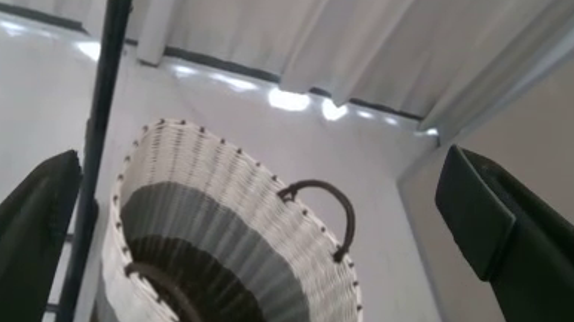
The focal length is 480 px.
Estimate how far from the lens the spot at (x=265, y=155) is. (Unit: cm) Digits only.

147.6

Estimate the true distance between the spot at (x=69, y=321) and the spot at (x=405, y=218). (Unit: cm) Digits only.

105.9

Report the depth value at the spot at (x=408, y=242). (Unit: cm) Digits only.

152.8

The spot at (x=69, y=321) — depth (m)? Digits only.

0.902

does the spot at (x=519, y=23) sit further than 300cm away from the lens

no

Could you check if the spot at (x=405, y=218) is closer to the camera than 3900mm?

yes

